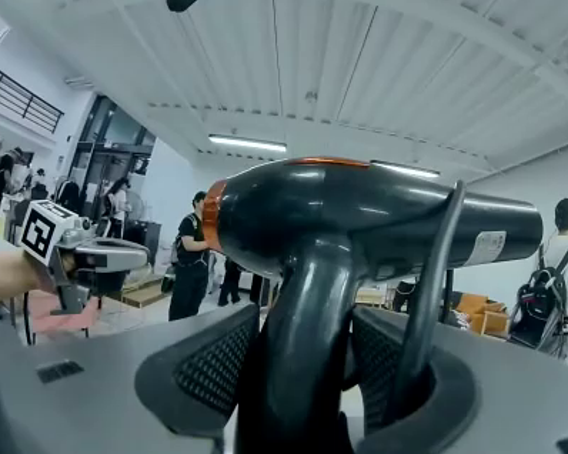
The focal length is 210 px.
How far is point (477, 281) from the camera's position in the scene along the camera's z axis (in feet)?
9.076

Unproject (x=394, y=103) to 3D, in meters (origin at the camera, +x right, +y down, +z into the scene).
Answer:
(1.190, -1.342, 1.940)

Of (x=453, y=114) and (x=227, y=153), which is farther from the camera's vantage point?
(x=227, y=153)

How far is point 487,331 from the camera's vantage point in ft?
6.412

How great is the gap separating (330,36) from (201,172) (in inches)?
171.04

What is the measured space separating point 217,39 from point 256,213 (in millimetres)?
2252

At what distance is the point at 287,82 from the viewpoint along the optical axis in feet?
6.575

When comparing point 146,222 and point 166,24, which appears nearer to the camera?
point 166,24

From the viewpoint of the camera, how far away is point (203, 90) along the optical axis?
92.82 inches

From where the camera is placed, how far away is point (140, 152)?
546.0 cm

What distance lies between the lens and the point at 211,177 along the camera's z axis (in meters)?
4.942

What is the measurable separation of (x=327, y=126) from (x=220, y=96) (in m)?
1.464

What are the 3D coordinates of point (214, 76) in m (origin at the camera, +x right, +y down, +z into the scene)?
(-0.816, -1.661, 2.061)

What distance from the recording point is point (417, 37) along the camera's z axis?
1083 millimetres

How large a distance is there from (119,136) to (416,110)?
7.809 metres

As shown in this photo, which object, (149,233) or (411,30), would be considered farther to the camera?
(149,233)

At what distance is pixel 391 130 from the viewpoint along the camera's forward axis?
2491mm
